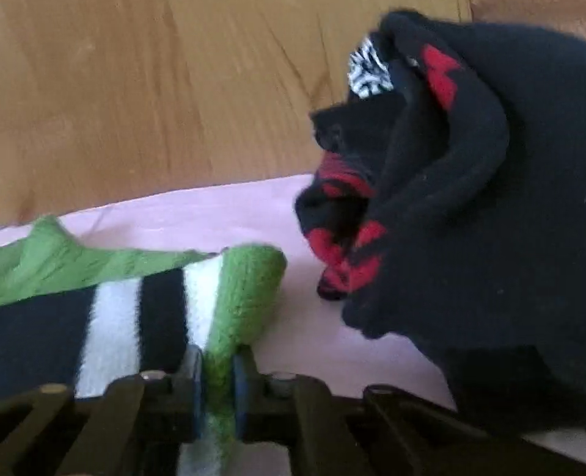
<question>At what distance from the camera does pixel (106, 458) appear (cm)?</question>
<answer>5.8</answer>
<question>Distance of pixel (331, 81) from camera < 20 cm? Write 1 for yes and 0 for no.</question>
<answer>0</answer>
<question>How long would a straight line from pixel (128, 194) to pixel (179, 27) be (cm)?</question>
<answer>14.0</answer>
